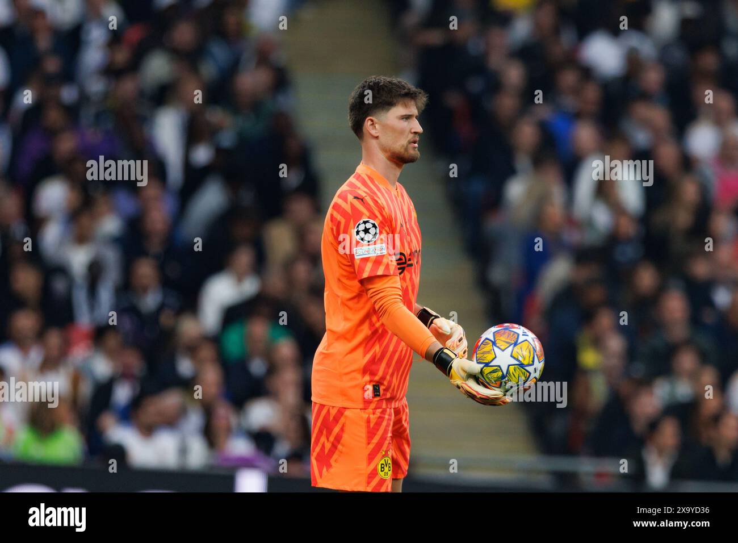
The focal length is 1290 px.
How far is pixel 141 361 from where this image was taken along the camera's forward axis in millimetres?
10695

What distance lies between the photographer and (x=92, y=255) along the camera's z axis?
11445mm

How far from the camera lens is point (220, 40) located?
12.6 metres

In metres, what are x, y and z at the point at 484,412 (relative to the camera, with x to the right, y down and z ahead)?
(1.03, 1.25, 11.47)

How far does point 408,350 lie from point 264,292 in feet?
16.5

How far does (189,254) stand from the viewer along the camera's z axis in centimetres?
1145

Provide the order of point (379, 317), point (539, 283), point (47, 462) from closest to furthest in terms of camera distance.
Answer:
point (379, 317) < point (47, 462) < point (539, 283)

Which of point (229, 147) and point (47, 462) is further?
point (229, 147)

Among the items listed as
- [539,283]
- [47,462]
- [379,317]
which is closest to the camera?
[379,317]

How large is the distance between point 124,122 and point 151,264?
1.63 metres

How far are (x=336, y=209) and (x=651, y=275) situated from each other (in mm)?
5827

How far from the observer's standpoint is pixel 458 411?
11.4 meters

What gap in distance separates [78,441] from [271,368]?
1.64 m

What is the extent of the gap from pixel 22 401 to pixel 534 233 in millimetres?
4606

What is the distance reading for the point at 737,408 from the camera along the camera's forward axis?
413 inches

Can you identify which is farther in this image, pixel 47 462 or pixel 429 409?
pixel 429 409

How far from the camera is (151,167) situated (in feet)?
39.0

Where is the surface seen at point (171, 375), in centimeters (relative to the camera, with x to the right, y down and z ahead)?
(-161, 85, 1050)

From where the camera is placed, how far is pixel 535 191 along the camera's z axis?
11.5 meters

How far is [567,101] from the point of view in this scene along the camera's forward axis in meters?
12.3

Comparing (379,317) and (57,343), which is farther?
(57,343)

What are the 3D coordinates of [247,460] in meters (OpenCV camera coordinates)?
(-0.94, 1.46, 9.92)

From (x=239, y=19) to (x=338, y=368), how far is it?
7.42m
